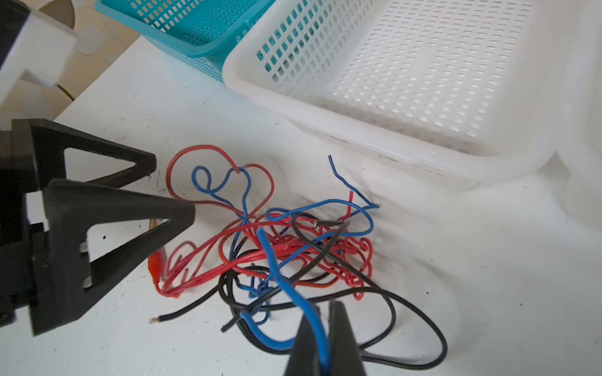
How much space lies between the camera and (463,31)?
0.318 meters

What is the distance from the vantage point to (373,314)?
0.236m

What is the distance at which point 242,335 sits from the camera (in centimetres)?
26.6

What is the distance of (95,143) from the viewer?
225 mm

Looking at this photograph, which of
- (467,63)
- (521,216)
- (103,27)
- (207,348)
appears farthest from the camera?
(103,27)

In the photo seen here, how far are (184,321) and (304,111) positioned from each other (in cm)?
21.4

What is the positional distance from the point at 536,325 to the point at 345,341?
196mm

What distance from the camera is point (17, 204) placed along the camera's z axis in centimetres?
16.8

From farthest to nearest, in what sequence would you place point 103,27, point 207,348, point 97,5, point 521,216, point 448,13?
point 103,27 → point 97,5 → point 448,13 → point 207,348 → point 521,216

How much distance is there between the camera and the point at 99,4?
0.457 meters

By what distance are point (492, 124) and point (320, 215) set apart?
0.596ft

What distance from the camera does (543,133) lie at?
0.468 feet

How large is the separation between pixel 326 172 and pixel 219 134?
0.165m

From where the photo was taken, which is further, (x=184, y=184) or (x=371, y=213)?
(x=184, y=184)

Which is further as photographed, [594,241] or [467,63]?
[467,63]

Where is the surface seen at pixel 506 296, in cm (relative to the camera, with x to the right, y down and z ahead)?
(14.9, 7.2, 20.9)

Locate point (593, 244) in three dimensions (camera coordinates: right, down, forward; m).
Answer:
(0.212, 0.038, 0.201)

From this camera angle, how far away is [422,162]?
6.44 inches

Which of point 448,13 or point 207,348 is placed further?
point 448,13

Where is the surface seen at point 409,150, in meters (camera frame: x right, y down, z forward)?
(0.065, -0.021, 0.167)

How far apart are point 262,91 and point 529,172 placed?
0.187 meters

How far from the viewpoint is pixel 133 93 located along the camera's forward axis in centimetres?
50.8

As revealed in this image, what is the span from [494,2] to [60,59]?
0.425 m
